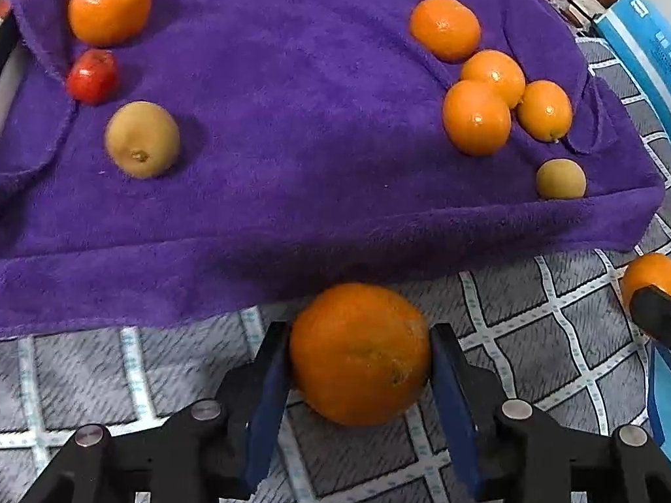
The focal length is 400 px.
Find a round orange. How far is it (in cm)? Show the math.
Position in the image: (360, 356)
Edges: (291, 361), (429, 348)
Apparent size = √((429 − 291)² + (361 − 348)²) = 139 px
Actual size ≈ 3.8 cm
Depth = focal length × actual size / apparent size = 400 × 3.8 / 139 = 10.9 cm
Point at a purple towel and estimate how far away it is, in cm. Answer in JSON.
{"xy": [317, 171], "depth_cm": 15.6}
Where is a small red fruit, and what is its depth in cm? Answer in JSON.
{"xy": [92, 80], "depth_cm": 13.0}
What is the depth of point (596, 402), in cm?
14.5
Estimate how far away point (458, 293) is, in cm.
15.4
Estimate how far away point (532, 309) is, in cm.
16.1
